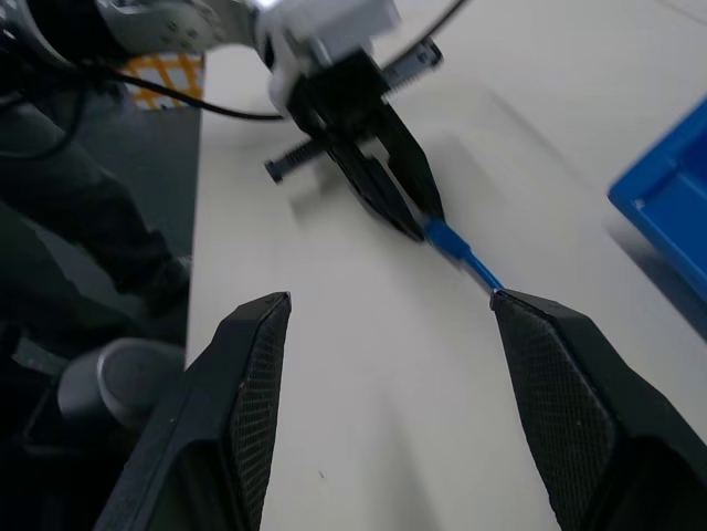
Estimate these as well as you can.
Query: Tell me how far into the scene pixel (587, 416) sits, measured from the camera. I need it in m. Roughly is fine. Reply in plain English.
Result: Looking through the camera, pixel (587, 416) is about 0.06 m away.
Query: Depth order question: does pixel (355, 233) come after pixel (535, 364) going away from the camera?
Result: yes
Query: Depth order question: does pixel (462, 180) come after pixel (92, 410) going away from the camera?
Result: no
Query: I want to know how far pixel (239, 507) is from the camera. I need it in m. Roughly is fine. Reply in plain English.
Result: As far as I can tell, pixel (239, 507) is 0.06 m from the camera.
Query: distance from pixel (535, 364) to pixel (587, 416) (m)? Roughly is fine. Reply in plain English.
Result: The vector from pixel (535, 364) to pixel (587, 416) has a length of 0.02 m.
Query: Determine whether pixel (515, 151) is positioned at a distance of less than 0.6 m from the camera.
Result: yes
